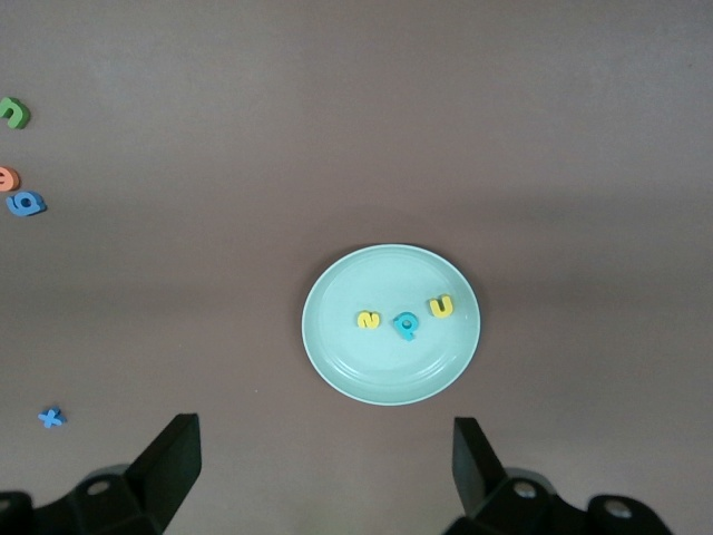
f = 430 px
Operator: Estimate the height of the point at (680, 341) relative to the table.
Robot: roughly 0.0 in
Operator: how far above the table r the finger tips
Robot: roughly 12.8 in
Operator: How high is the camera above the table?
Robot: roughly 18.2 in
